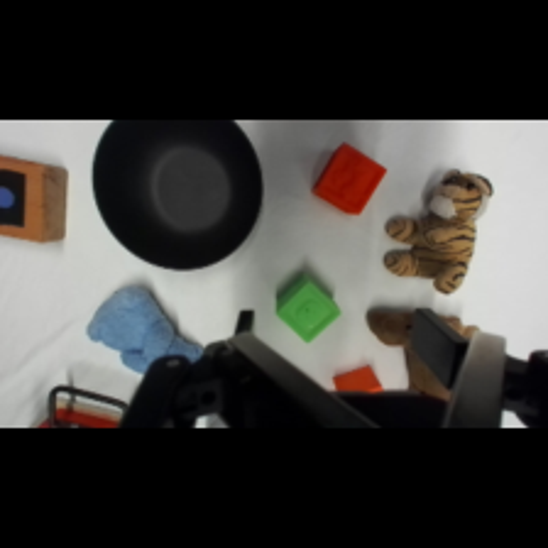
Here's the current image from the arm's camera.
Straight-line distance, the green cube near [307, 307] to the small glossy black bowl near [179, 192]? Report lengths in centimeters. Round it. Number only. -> 21
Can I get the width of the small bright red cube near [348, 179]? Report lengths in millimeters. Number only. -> 56
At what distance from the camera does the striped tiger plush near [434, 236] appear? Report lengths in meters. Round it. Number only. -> 0.32
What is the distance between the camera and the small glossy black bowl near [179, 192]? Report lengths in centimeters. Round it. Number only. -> 36
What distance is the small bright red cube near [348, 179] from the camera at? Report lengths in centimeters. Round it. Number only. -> 32
